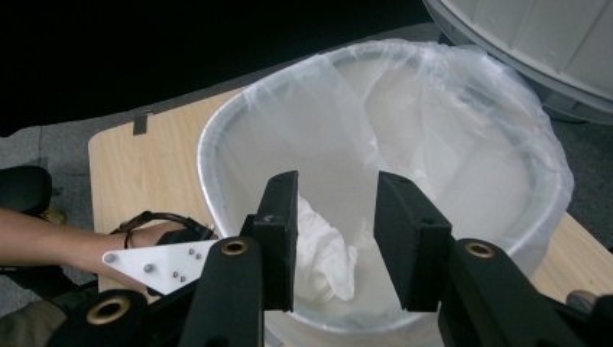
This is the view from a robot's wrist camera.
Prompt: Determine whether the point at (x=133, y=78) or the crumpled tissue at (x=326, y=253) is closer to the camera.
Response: The crumpled tissue at (x=326, y=253)

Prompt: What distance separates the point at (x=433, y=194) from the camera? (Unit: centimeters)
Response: 29.1 cm

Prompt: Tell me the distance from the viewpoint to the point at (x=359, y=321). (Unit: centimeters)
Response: 13.9 cm

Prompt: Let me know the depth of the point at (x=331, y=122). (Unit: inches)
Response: 10.3 in

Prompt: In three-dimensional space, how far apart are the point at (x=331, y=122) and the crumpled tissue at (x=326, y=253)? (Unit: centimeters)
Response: 10.9 cm

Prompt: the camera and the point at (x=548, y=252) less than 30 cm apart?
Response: No

